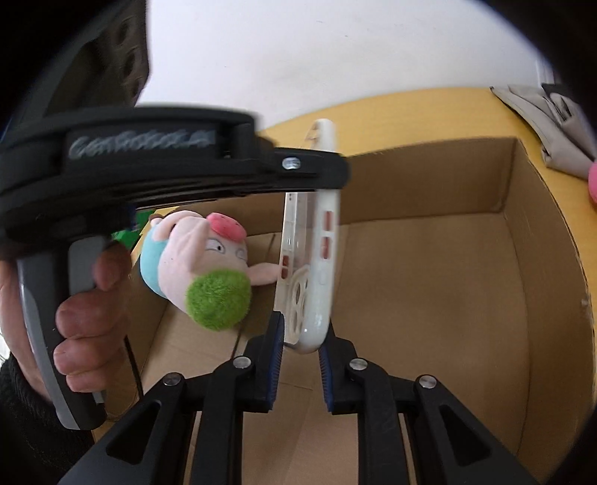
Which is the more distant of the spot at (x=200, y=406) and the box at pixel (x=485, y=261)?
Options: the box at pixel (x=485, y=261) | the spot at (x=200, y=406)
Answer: the box at pixel (x=485, y=261)
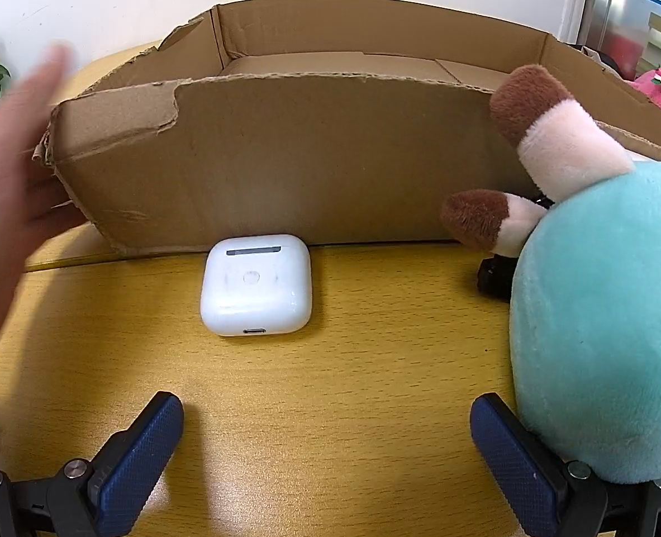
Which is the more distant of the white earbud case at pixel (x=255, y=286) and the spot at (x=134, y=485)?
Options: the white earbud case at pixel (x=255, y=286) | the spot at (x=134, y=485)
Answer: the white earbud case at pixel (x=255, y=286)
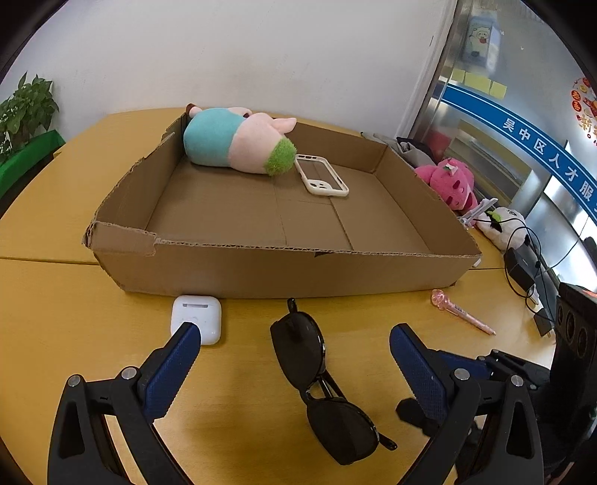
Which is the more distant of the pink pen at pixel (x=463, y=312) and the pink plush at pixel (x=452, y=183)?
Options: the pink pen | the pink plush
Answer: the pink plush
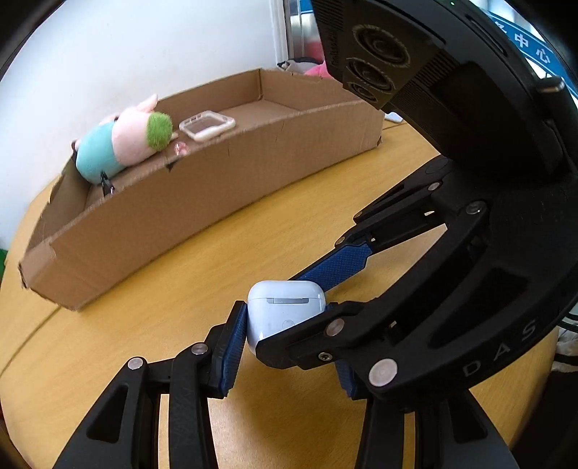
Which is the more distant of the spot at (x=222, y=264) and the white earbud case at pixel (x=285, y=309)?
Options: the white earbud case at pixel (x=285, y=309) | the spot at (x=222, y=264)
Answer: the spot at (x=222, y=264)
